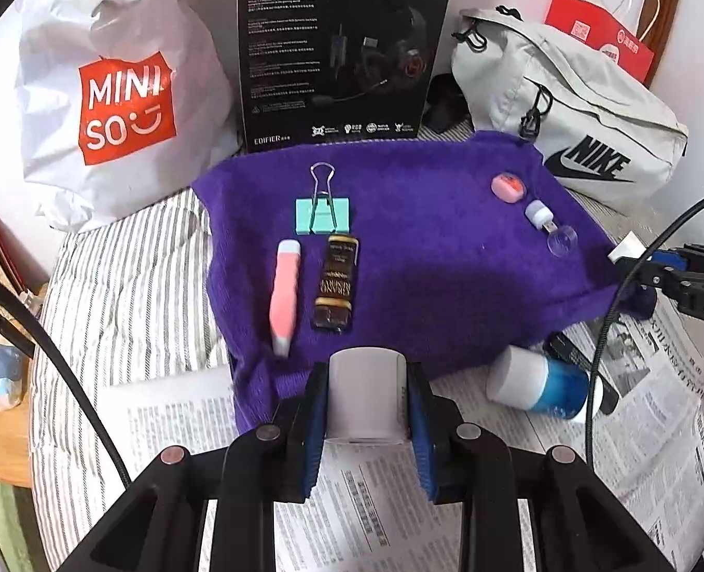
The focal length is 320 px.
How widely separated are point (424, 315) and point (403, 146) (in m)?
0.173

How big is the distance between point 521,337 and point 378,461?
0.368ft

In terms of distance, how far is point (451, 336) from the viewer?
7.95 inches

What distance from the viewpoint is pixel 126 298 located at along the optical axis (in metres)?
0.206

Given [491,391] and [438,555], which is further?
[491,391]

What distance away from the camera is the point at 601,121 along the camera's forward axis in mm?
260

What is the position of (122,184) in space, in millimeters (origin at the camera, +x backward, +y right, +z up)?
(-219, -206, 91)

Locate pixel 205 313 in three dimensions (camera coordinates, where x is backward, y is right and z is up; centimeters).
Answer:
(-20.6, -10.3, -1.9)

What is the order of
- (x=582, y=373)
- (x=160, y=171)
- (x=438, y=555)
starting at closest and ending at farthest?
(x=438, y=555) < (x=582, y=373) < (x=160, y=171)

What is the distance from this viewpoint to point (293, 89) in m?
0.276

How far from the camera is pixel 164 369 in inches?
7.05

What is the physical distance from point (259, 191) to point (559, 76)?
13.96 inches

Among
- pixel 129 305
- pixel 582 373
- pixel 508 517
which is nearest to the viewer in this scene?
pixel 508 517

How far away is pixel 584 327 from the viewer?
21.7 cm

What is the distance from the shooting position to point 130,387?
0.538ft

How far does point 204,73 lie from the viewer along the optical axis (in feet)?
0.660

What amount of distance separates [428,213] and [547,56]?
236mm

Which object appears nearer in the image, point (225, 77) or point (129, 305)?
point (129, 305)

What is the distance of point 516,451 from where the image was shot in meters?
0.070

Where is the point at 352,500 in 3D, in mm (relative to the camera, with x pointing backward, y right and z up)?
(-143, -1, -115)

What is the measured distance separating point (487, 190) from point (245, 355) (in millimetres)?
284

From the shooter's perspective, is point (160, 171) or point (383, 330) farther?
point (160, 171)

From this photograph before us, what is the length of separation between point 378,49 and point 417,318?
0.888 feet
